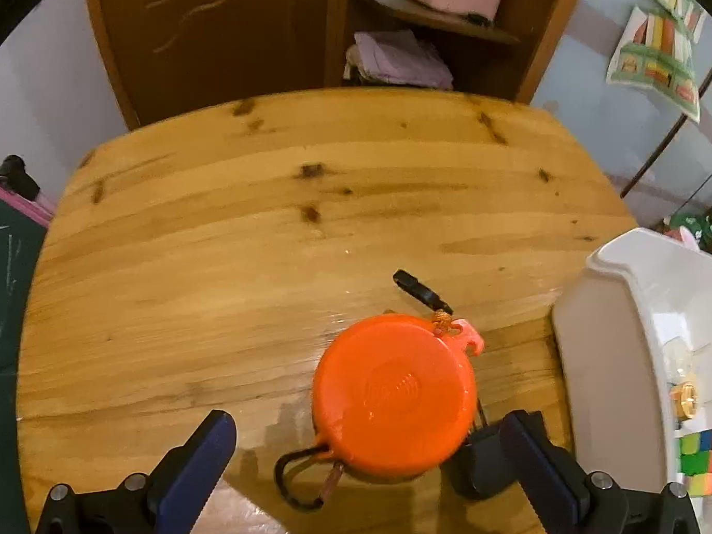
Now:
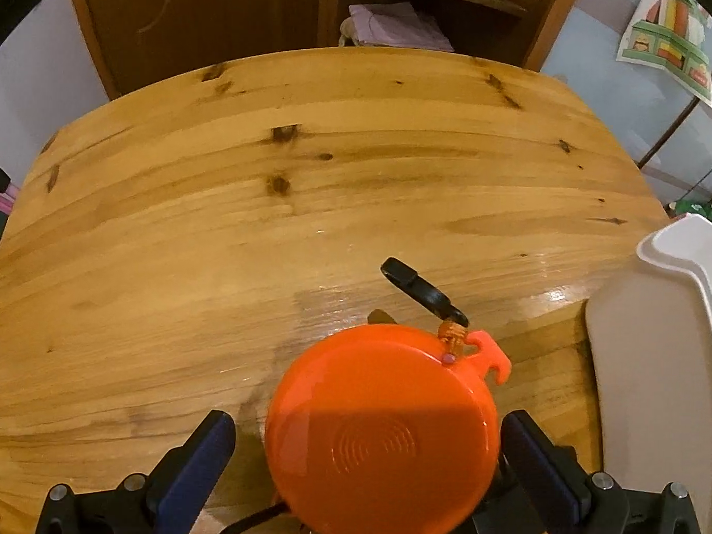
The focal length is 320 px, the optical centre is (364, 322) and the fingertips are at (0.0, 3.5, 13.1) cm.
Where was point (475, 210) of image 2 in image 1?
[466, 234]
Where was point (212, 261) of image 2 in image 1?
[259, 270]
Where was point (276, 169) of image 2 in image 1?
[307, 201]
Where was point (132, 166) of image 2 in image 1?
[178, 189]
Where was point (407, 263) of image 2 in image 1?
[412, 273]
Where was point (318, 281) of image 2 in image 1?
[345, 288]
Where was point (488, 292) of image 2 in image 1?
[473, 297]
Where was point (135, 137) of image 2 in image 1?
[178, 162]
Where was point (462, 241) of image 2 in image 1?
[455, 259]
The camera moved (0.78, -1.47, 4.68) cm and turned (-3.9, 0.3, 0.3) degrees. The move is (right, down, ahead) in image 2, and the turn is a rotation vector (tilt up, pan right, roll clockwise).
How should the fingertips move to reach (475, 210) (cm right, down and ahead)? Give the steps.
Same point in image 1: (466, 234)
Lens distortion: too large to triangulate
Estimated depth ~ 16.7 cm
Right of the camera ~ 6.3 cm
Down from the camera ~ -6.4 cm
From the fingertips = (right, down, depth) - fingertips = (6.3, -6.4, 16.7) - (0.0, 3.5, 13.1) = (6.3, -9.9, 3.6) cm
Would the fingertips close on that exact spot? no
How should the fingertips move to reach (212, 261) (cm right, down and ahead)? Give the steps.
Same point in image 1: (259, 270)
Lens distortion: too large to triangulate
Estimated depth ~ 14.1 cm
Right of the camera ~ -7.4 cm
Down from the camera ~ -3.0 cm
From the fingertips = (right, down, depth) - fingertips = (-7.4, -3.0, 14.1) - (0.0, 3.5, 13.1) = (-7.4, -6.5, 1.0) cm
Would the fingertips close on that exact spot? no
